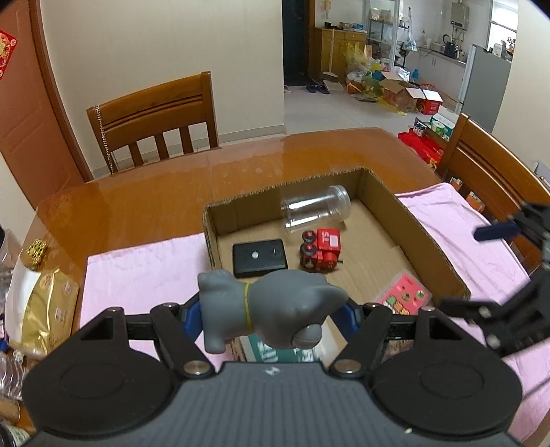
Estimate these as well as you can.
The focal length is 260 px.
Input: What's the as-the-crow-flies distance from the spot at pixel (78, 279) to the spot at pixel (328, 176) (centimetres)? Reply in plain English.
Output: It's about 42.9 centimeters.
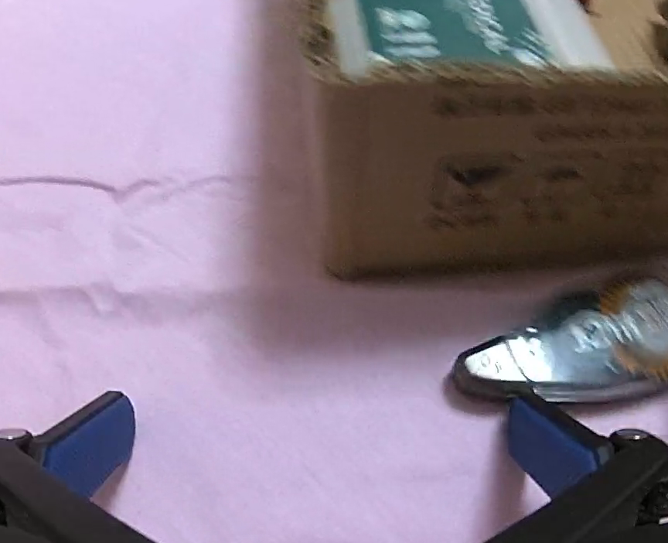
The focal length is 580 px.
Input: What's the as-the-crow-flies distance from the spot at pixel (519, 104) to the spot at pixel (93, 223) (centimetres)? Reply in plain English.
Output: It's about 14.0 centimeters.
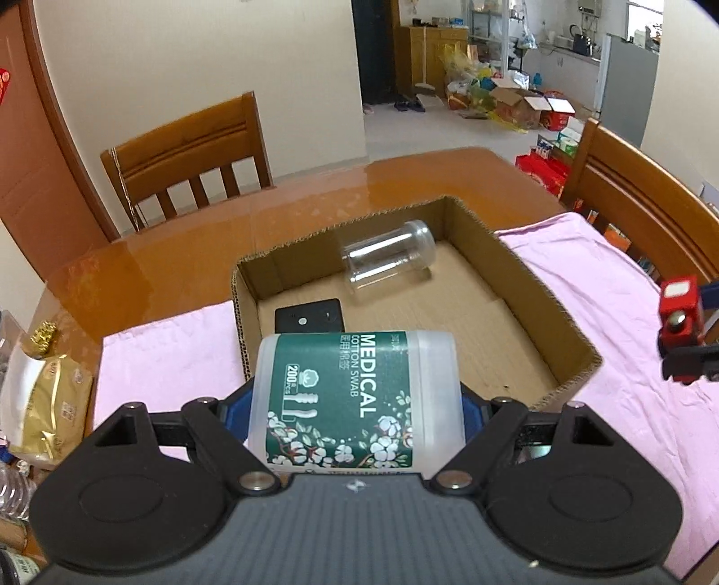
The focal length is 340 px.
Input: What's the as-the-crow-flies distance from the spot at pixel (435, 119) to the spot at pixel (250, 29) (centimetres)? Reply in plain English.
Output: It's about 196.4 centimeters.
